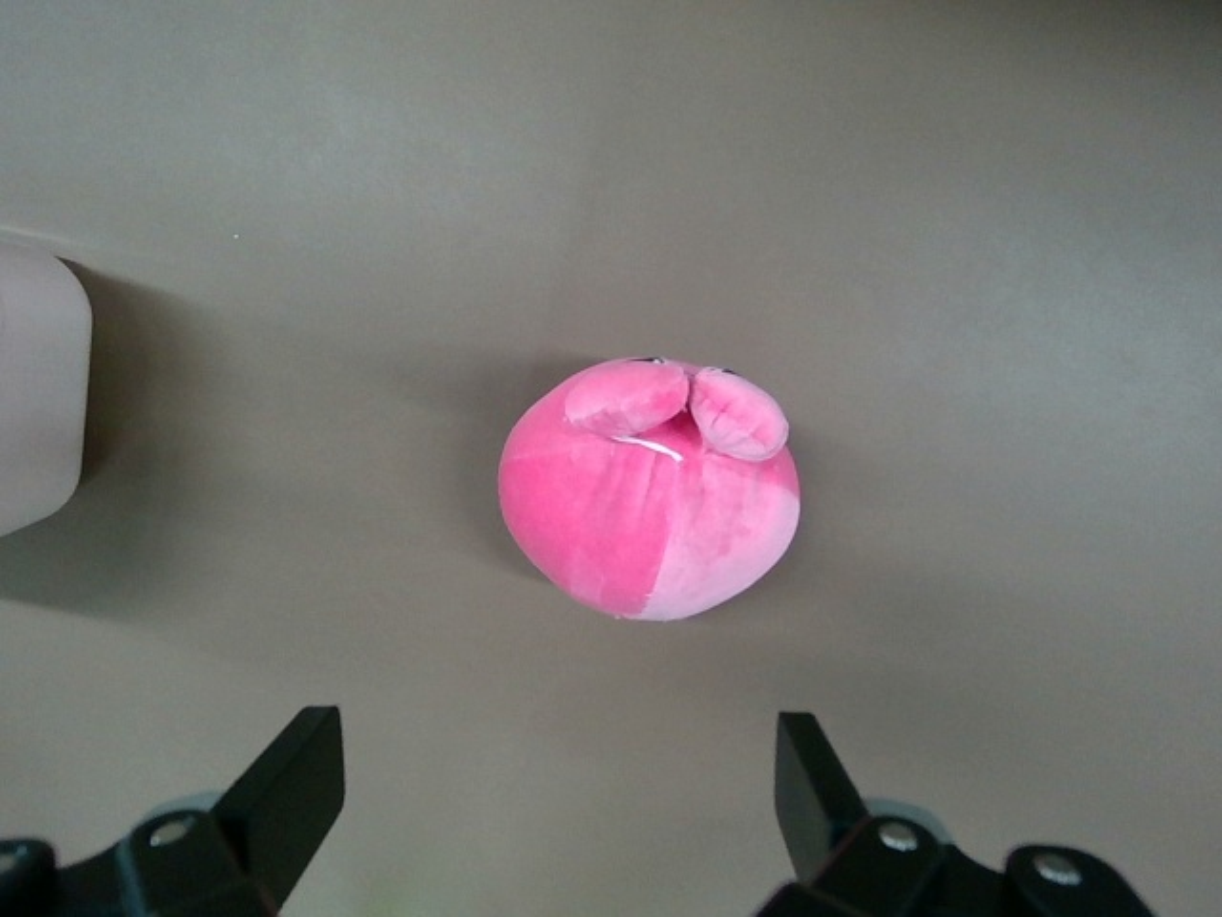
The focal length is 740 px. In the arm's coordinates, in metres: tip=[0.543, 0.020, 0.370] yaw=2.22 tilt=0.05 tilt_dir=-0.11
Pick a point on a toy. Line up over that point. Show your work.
Toy: at (652, 476)
Spot straight below the gripper: (607, 503)
Offset right in the image ≈ 0.024 m
Offset up in the image ≈ 0.015 m
Image right, in the arm's axes = (cos(yaw), sin(yaw)) = (cos(2.22), sin(2.22)) = (-0.605, 0.797)
Image up, in the arm's axes = (-sin(yaw), cos(yaw)) = (-0.797, -0.605)
Move = offset right * image right + offset up * image up = 0.024 * (-0.605, 0.797) + 0.015 * (-0.797, -0.605) = (-0.026, 0.010) m
New position = tip + move = (0.543, 0.020) + (-0.026, 0.010) = (0.517, 0.030) m
Length of the move = sqrt((-0.026)^2 + 0.010^2) = 0.028 m
Lined up already (within 0.02 m)? 0.028 >= 0.02, so no
